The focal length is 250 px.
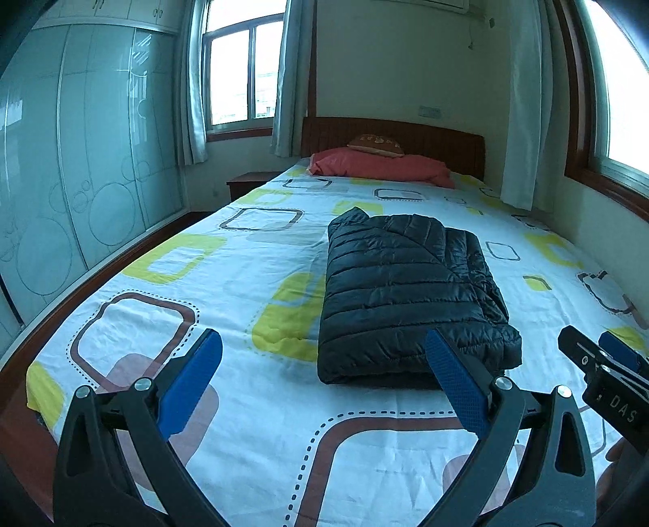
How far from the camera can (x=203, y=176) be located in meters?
2.122

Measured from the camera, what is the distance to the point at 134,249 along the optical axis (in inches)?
64.96

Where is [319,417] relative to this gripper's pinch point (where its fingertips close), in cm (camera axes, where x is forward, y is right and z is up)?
(9.8, -0.6, -12.9)

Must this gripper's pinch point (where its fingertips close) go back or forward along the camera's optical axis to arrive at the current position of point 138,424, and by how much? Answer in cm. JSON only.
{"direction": "back", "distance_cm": 8.5}

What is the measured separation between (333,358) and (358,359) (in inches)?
1.04

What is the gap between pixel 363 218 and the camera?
470mm

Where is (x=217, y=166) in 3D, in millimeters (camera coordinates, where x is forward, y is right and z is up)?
(2053, -1003, 916)

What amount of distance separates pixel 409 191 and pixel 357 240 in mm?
825

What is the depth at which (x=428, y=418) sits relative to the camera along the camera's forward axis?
0.714 feet

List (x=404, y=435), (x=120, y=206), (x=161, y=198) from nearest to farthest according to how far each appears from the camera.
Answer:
1. (x=404, y=435)
2. (x=120, y=206)
3. (x=161, y=198)

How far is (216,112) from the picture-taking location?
1965 millimetres

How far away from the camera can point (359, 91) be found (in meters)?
1.600

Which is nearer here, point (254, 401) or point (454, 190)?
point (254, 401)

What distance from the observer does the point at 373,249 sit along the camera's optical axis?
36.9cm

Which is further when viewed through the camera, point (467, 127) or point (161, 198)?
point (161, 198)

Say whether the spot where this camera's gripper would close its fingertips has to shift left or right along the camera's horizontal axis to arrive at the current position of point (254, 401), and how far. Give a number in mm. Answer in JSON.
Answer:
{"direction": "left", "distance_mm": 78}

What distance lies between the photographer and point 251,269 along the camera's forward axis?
1.595ft

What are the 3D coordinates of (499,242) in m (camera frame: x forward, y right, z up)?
(0.642, 0.547, 0.068)

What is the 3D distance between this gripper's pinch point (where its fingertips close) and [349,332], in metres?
0.129

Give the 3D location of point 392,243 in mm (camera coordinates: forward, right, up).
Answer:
(377, 104, 31)

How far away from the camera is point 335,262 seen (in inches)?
14.54

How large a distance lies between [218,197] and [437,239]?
2.268 meters

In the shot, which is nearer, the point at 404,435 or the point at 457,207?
the point at 404,435

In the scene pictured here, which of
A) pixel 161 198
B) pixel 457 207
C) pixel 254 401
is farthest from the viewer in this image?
pixel 161 198

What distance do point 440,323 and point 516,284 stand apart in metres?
0.389

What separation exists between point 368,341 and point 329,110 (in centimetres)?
196.8

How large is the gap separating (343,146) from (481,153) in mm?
1104
